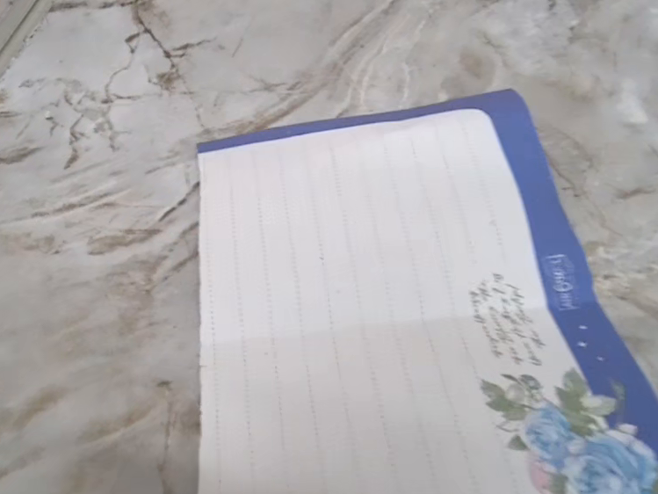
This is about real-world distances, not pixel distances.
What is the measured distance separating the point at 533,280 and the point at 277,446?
94mm

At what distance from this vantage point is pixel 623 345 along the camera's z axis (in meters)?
0.19

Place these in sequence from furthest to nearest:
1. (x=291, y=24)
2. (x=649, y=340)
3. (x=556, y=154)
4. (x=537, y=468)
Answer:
(x=291, y=24)
(x=556, y=154)
(x=649, y=340)
(x=537, y=468)

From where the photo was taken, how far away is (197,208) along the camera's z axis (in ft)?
0.70

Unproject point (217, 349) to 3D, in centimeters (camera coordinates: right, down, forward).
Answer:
(-3.6, 3.1, 17.9)

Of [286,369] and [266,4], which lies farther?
[266,4]

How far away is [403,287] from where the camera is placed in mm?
195

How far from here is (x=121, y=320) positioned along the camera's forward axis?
0.18m

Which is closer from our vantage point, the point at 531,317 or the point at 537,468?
the point at 537,468

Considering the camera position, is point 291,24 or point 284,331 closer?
point 284,331

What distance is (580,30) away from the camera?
10.79 inches

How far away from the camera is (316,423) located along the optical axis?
168mm

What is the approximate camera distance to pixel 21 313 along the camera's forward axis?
0.18 meters

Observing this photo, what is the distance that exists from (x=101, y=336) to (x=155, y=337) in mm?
18

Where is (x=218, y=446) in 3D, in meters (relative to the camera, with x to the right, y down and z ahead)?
(-0.032, 0.054, 0.162)

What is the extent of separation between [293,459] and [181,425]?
0.111ft

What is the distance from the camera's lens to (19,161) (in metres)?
0.22

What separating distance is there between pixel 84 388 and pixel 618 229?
0.579 feet

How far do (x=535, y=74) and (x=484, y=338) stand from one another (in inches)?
4.60

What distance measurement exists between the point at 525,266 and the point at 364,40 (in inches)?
4.72

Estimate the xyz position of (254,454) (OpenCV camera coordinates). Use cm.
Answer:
(-2.2, 5.5, 16.1)

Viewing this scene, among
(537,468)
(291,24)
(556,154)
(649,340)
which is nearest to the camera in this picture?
(537,468)

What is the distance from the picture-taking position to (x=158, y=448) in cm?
16.1
